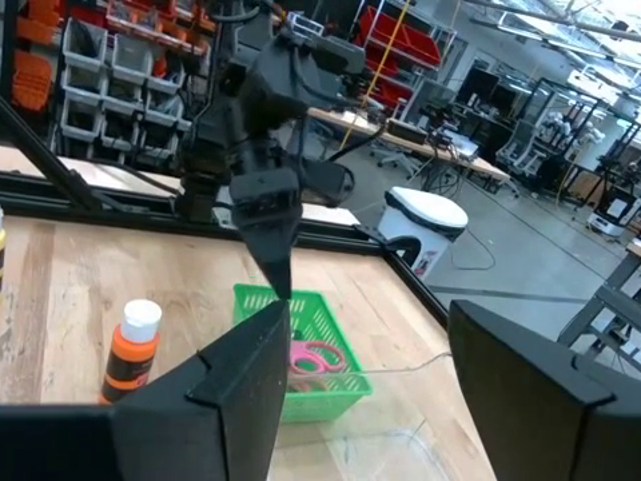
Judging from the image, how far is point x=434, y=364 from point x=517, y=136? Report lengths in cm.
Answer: I get 548.1cm.
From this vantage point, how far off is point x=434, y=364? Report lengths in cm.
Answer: Estimated at 59.2cm.
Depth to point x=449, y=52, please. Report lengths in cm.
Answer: About 514.1cm.
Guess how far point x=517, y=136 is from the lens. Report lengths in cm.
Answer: It's roughly 534.8cm from the lens.
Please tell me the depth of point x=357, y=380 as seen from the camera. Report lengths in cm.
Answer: It's 42.9cm away.
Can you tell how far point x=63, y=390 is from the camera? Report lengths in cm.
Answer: It's about 35.6cm away.
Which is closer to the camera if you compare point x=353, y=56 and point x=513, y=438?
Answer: Point x=513, y=438, I think.
